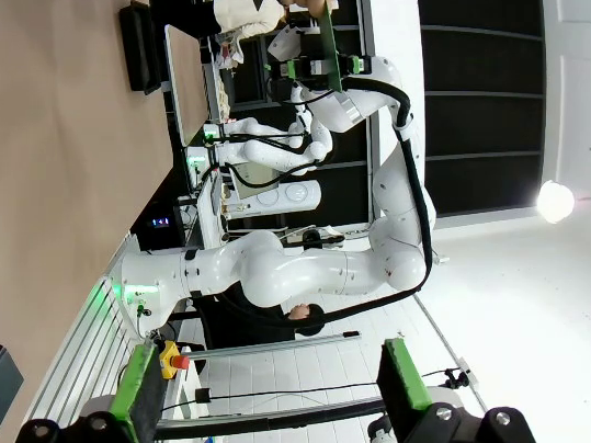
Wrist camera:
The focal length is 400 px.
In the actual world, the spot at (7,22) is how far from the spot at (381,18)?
15.2 feet

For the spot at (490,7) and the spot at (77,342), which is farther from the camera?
The spot at (490,7)

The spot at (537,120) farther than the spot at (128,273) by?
13.7 feet

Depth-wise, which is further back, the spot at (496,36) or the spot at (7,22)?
The spot at (496,36)

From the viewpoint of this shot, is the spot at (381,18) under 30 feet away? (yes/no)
Yes

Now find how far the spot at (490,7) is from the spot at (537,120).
5.9 feet

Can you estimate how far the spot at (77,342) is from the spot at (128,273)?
0.8 feet

